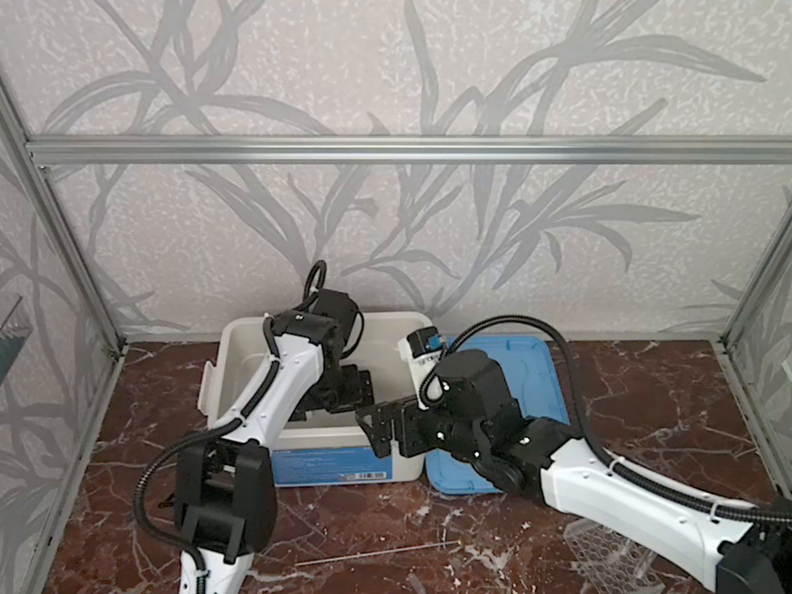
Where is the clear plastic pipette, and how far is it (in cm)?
(412, 579), 93.1 cm
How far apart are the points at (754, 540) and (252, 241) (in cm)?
89.0
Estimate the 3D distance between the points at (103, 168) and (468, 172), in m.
0.568
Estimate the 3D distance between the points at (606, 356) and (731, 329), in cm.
25.9
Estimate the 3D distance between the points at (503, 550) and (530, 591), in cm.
7.1
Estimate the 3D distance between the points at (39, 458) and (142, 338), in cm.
32.3
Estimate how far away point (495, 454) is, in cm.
65.8
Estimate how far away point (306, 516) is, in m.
0.995
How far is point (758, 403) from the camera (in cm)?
119.9
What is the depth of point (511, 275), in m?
1.188
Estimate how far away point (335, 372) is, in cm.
89.6
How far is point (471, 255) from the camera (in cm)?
114.9
